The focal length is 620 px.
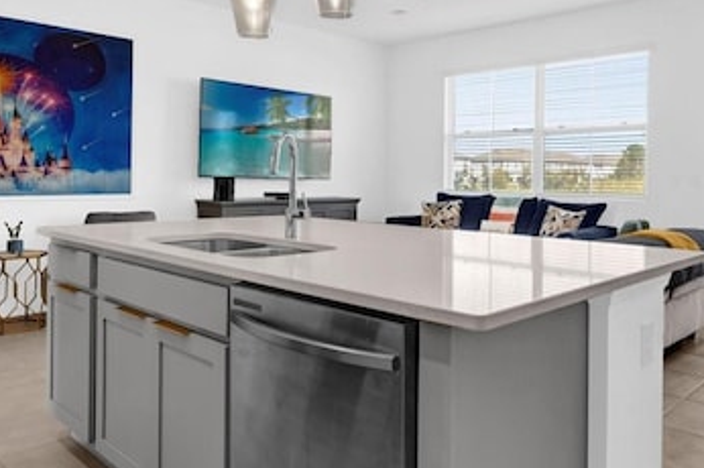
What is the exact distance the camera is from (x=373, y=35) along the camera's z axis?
276 inches

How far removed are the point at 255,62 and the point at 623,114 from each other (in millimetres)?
3610

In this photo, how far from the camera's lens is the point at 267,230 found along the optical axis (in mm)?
2631

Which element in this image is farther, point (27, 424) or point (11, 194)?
point (11, 194)

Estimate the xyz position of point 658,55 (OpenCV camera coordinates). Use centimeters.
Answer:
(273, -158, 531)

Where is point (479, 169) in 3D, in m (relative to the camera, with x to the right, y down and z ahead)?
(1.43, -0.73, 6.86)

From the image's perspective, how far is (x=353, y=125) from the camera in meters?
7.26

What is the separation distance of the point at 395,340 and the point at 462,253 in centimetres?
76

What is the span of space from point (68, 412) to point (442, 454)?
1.92 metres

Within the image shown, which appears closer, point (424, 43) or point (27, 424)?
point (27, 424)

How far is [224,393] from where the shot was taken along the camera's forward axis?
1.73 meters

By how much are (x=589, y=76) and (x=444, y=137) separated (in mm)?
1798

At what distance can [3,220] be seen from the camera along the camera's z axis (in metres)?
4.79

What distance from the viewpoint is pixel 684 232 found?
164 inches

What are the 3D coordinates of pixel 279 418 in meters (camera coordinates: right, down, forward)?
(-0.17, 0.43, 1.53)

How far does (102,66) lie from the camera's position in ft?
16.9

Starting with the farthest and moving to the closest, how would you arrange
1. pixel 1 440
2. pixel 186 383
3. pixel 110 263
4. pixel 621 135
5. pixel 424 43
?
1. pixel 424 43
2. pixel 621 135
3. pixel 1 440
4. pixel 110 263
5. pixel 186 383

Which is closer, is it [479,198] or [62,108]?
[62,108]

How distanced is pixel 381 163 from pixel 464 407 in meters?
6.54

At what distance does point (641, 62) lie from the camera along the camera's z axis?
546 cm

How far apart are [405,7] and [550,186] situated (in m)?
2.30

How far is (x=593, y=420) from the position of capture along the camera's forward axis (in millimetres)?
1553

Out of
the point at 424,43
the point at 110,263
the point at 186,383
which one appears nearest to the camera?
the point at 186,383
